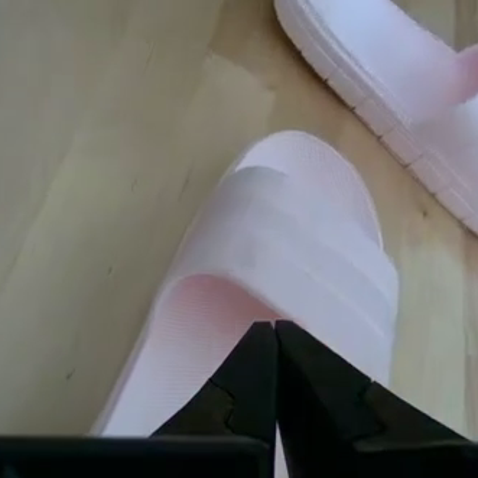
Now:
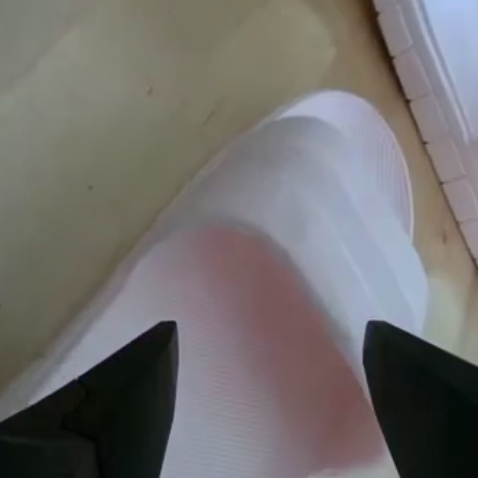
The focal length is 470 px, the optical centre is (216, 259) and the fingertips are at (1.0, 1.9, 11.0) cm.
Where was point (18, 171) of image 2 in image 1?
[56, 274]
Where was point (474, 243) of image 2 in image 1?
[453, 207]
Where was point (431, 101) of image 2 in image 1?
[370, 104]
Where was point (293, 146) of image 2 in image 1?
[240, 195]
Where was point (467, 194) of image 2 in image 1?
[429, 169]
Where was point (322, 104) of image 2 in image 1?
[265, 149]
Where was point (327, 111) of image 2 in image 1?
[269, 154]
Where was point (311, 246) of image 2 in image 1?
[263, 269]
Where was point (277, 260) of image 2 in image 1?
[242, 286]
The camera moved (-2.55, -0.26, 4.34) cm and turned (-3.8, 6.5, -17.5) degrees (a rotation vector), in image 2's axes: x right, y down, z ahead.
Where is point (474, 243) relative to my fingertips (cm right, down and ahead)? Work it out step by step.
Match in image 1: (453, 207)
Lens distortion: small
Without the rotation = (453, 207) rotated by (3.8, -6.5, 17.5) degrees = (400, 242)
Shift in x = 400 − 474 = -74 px
Pixels from centre = 400 − 216 = 184 px
Depth = (focal length × move right − pixels from centre × move ahead) / shift = (470 × (-2.55) − 184 × 4.34) / (-74) = (-1198.5 − 798.56) / (-74) = -1997.06 / (-74) = 27.0 cm
Right of the camera = (x − centre x) × depth / focal length = (474 − 216) × 27.0 / 470 = 14.8 cm
Down from the camera = (y − centre y) × depth / focal length = (243 − 259) × 27.0 / 470 = -0.9 cm
Offset = (right, down, depth) − fingertips = (14.8, -0.9, 27.0) − (1.0, 1.9, 11.0) = (13.8, -2.8, 16.0) cm
Would the fingertips close on that exact spot? no
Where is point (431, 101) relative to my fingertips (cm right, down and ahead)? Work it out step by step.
Match in image 1: (370, 104)
Lens distortion: small
Without the rotation = (370, 104) rotated by (3.8, -6.5, 17.5) degrees = (359, 121)
Shift in x = 359 − 431 = -72 px
Pixels from centre = 359 − 216 = 143 px
Depth = (focal length × move right − pixels from centre × move ahead) / shift = (470 × (-2.55) − 143 × 4.34) / (-72) = (-1198.5 − 620.62) / (-72) = -1819.12 / (-72) = 25.3 cm
Right of the camera ≈ 11.7 cm
Down from the camera ≈ -8.6 cm
Offset = (right, down, depth) − fingertips = (11.7, -8.6, 25.3) − (1.0, 1.9, 11.0) = (10.7, -10.5, 14.3) cm
Would the fingertips close on that exact spot? no
